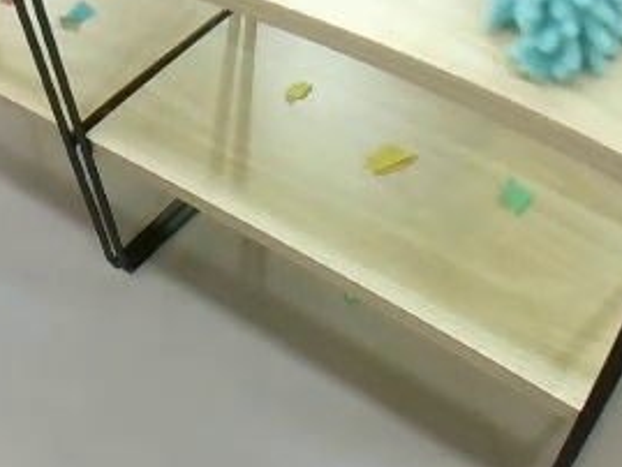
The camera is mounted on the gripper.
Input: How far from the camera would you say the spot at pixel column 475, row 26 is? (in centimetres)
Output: 36.6 cm
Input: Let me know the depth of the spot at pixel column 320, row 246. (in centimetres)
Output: 52.3 cm
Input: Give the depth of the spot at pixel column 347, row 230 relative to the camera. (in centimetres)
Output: 53.1 cm
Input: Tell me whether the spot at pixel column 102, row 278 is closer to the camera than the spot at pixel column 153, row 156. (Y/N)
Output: N
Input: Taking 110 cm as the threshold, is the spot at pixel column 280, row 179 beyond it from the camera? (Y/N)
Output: N
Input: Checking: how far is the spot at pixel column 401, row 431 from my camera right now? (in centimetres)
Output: 61.1 cm
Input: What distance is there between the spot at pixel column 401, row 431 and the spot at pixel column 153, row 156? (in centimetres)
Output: 27.3 cm
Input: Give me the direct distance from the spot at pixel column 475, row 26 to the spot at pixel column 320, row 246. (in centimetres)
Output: 19.9 cm
